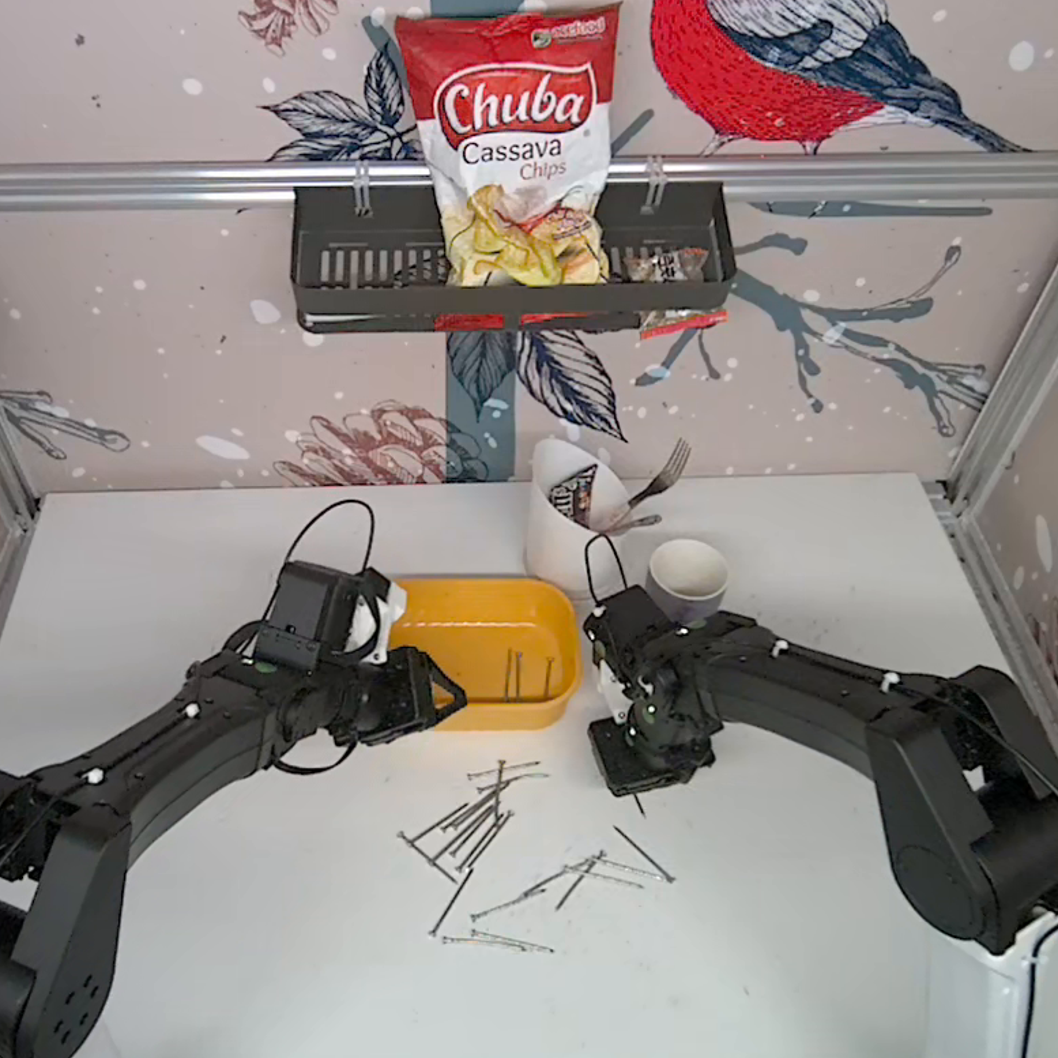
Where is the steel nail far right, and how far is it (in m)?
(616, 828), 0.952 m
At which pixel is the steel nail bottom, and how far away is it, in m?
(452, 940), 0.882 m
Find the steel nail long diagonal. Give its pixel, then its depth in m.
(565, 870), 0.925 m
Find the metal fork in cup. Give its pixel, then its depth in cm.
(677, 459), 106.8 cm
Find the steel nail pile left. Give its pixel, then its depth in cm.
(454, 846), 94.2 cm
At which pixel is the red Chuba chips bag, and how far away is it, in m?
(512, 109), 0.815 m
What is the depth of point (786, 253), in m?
1.061
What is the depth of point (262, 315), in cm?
110.9
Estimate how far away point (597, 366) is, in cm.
117.3
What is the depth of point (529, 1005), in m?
0.869
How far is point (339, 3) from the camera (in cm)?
86.6
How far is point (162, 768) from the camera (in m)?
0.556
